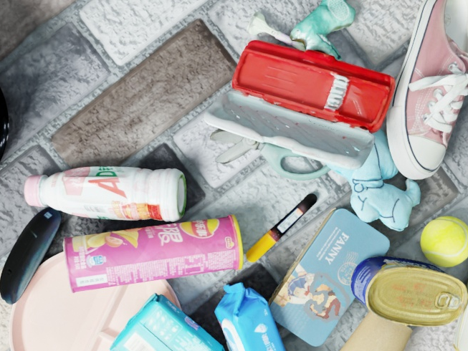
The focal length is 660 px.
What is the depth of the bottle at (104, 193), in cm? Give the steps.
Edges: (23, 191), (186, 194)
True size parallel to the image plane ≈ 20.7 cm
Size in pixels = sqrt((186 - 23)^2 + (194 - 191)^2) = 163 px
Distance from the camera = focal length * true size / size in pixels = 660 * 20.7 / 163 = 83.8 cm
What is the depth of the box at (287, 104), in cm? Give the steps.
Edges: (232, 77), (381, 127)
True size parallel to the image plane ≈ 19.1 cm
Size in pixels = sqrt((381 - 232)^2 + (127 - 77)^2) = 157 px
Distance from the camera = focal length * true size / size in pixels = 660 * 19.1 / 157 = 80.3 cm
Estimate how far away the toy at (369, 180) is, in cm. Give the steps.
Edges: (379, 130), (401, 230)
True size parallel to the image plane ≈ 13.1 cm
Size in pixels = sqrt((401 - 379)^2 + (230 - 130)^2) = 102 px
Distance from the camera = focal length * true size / size in pixels = 660 * 13.1 / 102 = 84.8 cm
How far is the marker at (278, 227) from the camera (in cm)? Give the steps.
Edges: (246, 261), (316, 194)
True size parallel to the image plane ≈ 12.7 cm
Size in pixels = sqrt((316 - 246)^2 + (261 - 194)^2) = 97 px
Distance from the camera = focal length * true size / size in pixels = 660 * 12.7 / 97 = 86.4 cm
